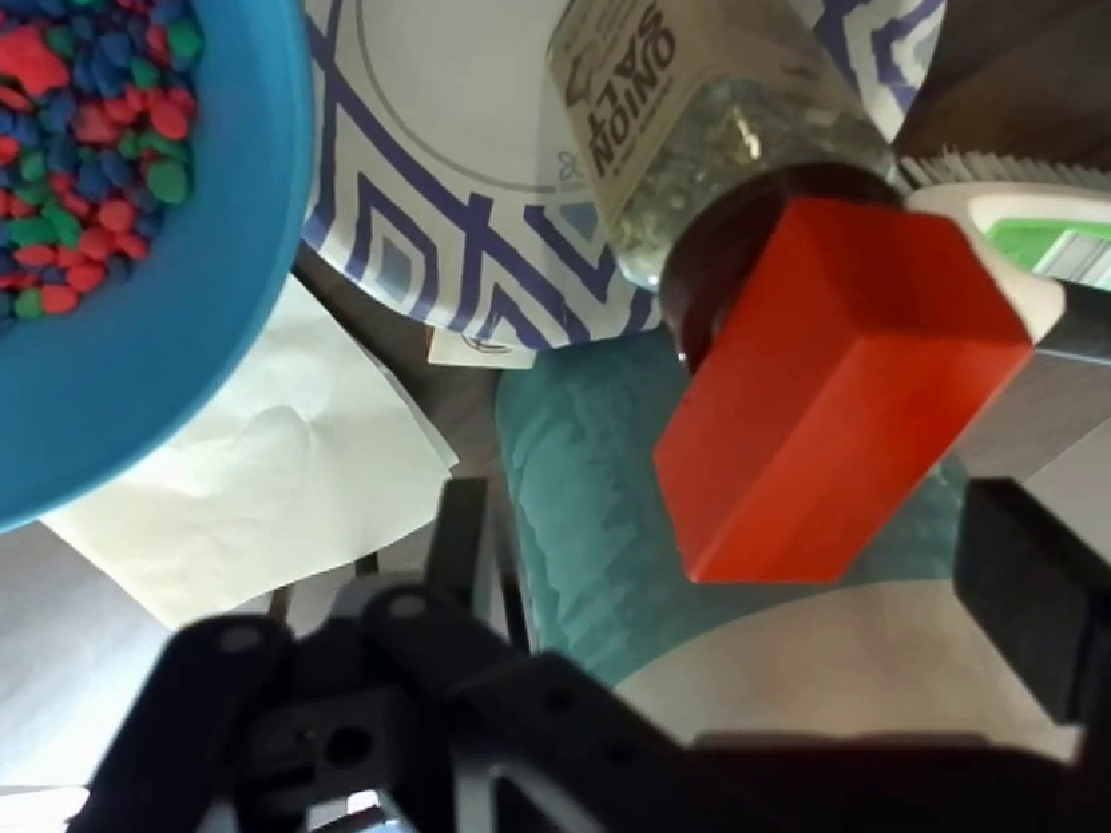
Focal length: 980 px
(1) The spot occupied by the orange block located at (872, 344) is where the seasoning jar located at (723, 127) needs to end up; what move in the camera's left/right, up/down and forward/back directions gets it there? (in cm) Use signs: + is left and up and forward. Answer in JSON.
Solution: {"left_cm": -1.2, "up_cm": -3.8, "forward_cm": -3.9}
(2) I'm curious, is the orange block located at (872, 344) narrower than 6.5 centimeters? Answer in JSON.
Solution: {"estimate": true}
